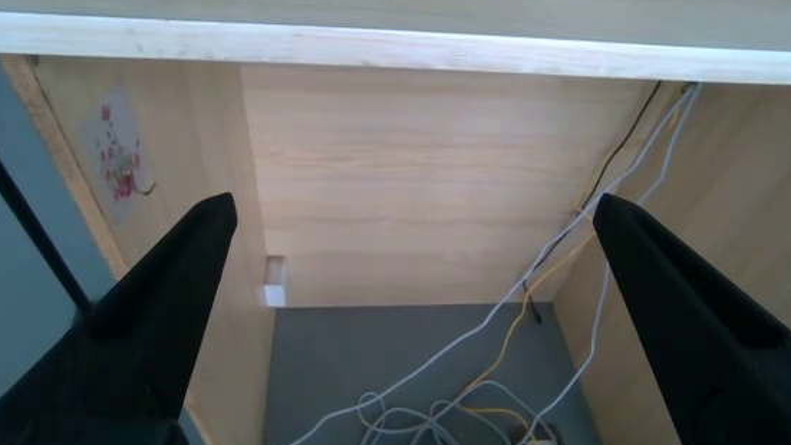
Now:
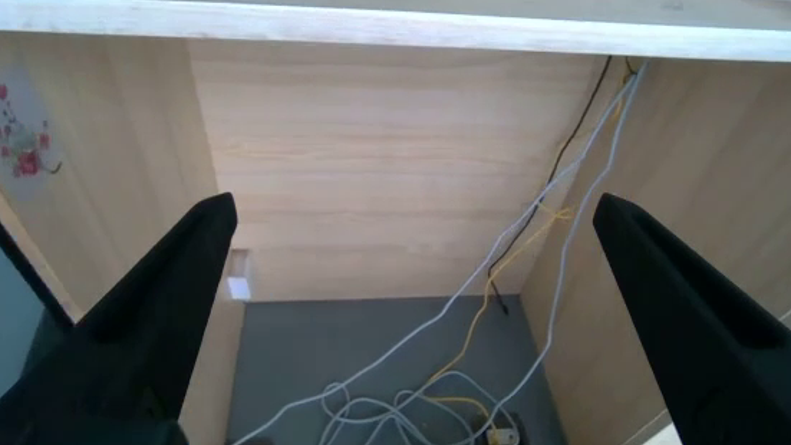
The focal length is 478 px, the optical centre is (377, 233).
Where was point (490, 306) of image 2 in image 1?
[526, 314]
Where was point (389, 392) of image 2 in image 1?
[425, 402]
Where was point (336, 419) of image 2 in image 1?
[373, 430]
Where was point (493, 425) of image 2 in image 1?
[532, 437]
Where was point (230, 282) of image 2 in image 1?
[266, 289]
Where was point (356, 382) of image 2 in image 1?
[394, 393]
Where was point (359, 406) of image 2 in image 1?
[395, 416]
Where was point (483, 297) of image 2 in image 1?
[521, 305]
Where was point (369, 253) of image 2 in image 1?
[405, 261]
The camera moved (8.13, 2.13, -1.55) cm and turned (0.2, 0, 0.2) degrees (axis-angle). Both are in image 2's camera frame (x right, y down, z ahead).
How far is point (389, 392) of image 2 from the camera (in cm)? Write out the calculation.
Same point in image 1: (425, 402)
Lens distortion: small
With the camera's turn undone = (425, 402) rotated by (-0.2, 0, -0.2) degrees = (426, 404)
Shift in x = 426 - 389 = 37 px
Pixels from centre = 426 - 377 = 49 px
Depth = (focal length * move right - pixels from centre * move ahead) / shift = (478 * 8.13 - 49 * (-1.55)) / 37 = (3886.14 - (-75.95)) / 37 = 3962.09 / 37 = 107.1 cm
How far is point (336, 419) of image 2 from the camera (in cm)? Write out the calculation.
Same point in image 1: (373, 430)
Lens distortion: small
With the camera's turn undone = (373, 430) rotated by (-0.2, 0, -0.2) degrees = (374, 432)
Shift in x = 374 - 336 = 38 px
Pixels from centre = 374 - 377 = -3 px
Depth = (focal length * move right - pixels from centre * move ahead) / shift = (478 * 8.13 - (-3) * (-1.55)) / 38 = (3886.14 - 4.65) / 38 = 3881.49 / 38 = 102.1 cm
